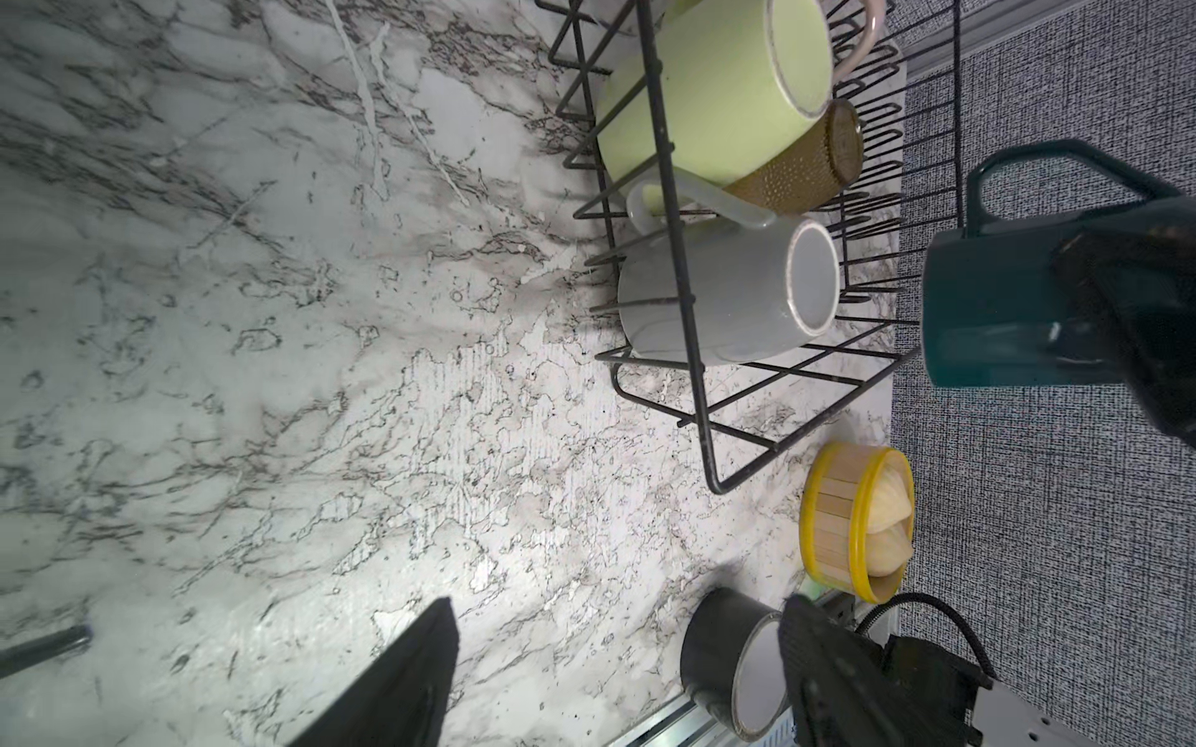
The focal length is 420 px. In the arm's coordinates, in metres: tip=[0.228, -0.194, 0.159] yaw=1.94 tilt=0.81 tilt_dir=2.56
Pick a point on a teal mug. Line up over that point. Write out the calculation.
Teal mug: pixel (1006, 330)
Where the gripper would land: (413, 485)
Error right in the image: about 0.212 m
Error up in the image: about 0.071 m
Image right, in the arm's axes = (cos(yaw), sin(yaw)) = (cos(1.94), sin(1.94)) = (-0.361, 0.933)
Image up, in the arm's axes = (-sin(yaw), cos(yaw)) = (-0.933, -0.361)
Move = error right * image right + error up * image up = 0.212 * (-0.361, 0.933) + 0.071 * (-0.933, -0.361) = (-0.143, 0.172) m
Target = tip + move = (0.228, -0.194) + (-0.143, 0.172) = (0.085, -0.022) m
Length of the move = sqrt((-0.143)^2 + 0.172^2) = 0.224 m
Lined up to begin with (within 0.02 m)? 0.224 >= 0.02, so no
